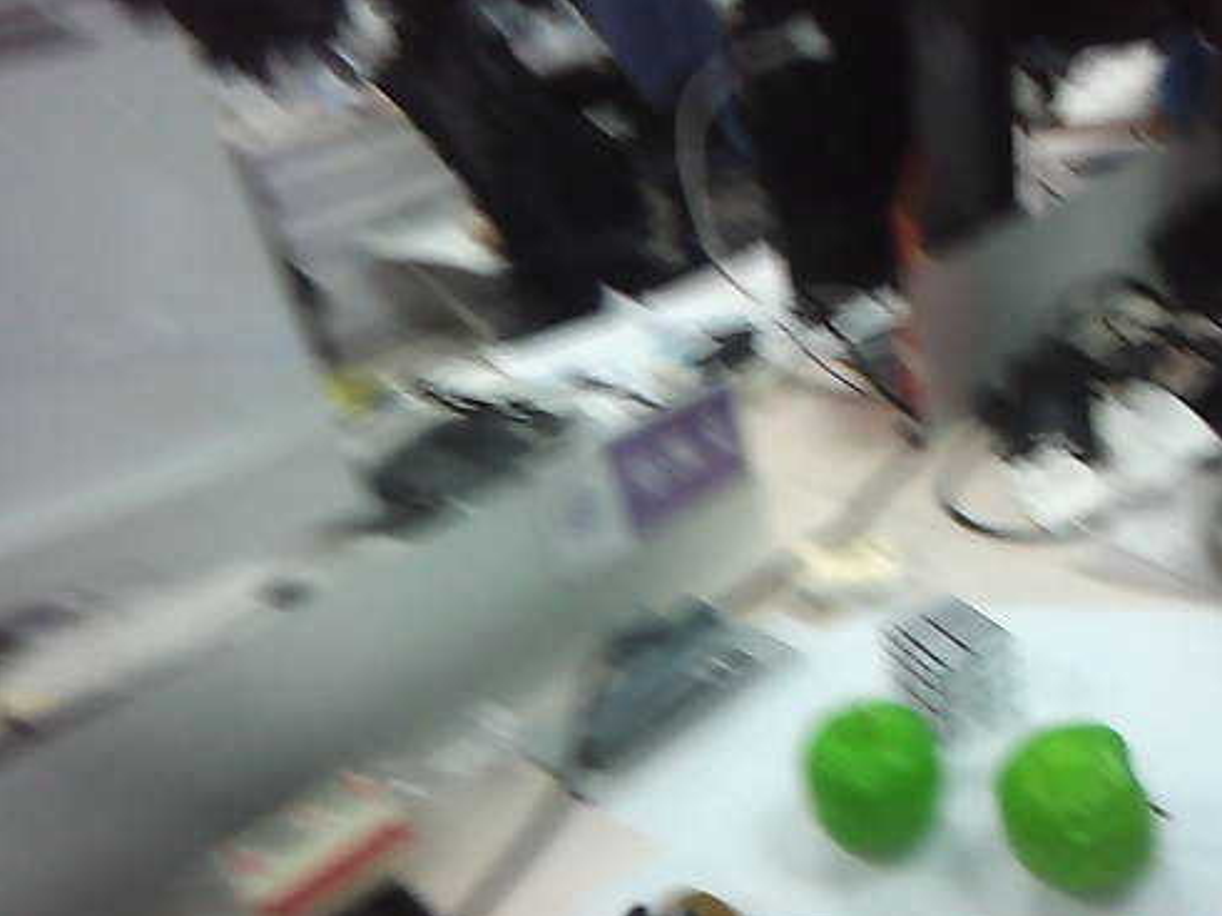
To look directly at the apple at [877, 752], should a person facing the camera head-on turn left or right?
left
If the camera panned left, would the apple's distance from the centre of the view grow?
yes
